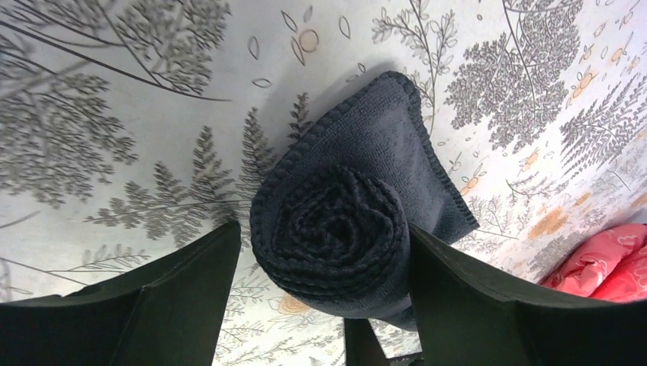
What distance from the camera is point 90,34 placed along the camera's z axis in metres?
0.084

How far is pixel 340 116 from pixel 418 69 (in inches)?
1.67

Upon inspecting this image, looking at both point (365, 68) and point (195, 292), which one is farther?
point (365, 68)

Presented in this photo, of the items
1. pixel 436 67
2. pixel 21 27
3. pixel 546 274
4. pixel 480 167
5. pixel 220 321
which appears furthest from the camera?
pixel 546 274

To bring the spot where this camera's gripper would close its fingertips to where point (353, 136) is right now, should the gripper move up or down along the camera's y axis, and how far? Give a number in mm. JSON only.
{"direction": "up", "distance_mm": 40}

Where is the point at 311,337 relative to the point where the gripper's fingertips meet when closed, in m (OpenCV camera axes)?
(-0.008, 0.101, 0.111)

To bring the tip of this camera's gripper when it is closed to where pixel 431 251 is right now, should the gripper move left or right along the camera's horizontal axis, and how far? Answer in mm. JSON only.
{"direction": "right", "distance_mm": 38}

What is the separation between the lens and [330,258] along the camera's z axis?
0.408 ft

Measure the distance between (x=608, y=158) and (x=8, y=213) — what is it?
0.442 metres

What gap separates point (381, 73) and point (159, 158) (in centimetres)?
9.1

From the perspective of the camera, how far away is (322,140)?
0.434ft

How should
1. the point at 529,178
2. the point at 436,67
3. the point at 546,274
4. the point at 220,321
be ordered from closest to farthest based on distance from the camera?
1. the point at 220,321
2. the point at 436,67
3. the point at 529,178
4. the point at 546,274

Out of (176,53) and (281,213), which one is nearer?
(176,53)

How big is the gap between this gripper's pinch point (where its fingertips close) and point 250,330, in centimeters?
10.6

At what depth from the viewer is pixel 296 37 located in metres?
0.109

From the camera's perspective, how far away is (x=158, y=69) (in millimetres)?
96

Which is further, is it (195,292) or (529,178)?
(529,178)

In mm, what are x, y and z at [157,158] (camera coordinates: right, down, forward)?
(-58, -10, 113)

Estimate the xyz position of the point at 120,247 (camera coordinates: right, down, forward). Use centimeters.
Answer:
(-8.1, 2.4, 12.8)

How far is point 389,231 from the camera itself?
12.2cm

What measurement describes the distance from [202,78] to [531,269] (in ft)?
1.667

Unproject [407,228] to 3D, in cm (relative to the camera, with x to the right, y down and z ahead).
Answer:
(3.2, 1.7, 12.8)

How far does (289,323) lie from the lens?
229 mm

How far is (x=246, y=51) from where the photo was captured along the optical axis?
4.12 inches

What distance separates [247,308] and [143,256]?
0.256 feet

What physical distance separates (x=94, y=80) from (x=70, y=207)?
0.153 ft

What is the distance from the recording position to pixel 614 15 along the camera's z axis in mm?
183
